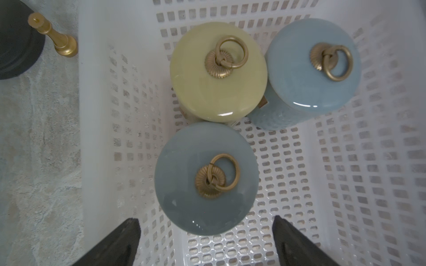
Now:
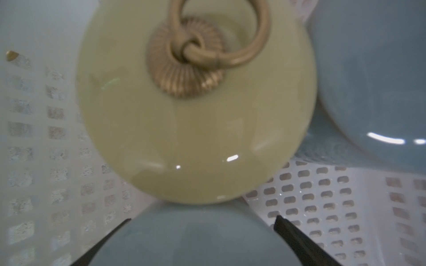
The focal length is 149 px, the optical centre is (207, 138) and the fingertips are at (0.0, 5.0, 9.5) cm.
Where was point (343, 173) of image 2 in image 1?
[296, 133]
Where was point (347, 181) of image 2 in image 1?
[298, 137]
